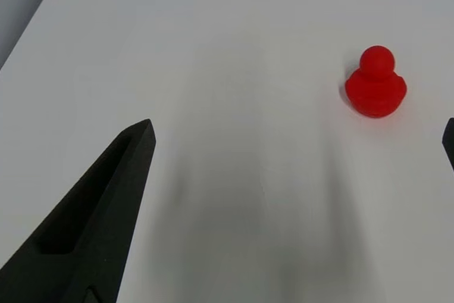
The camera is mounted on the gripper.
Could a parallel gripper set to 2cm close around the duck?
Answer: no
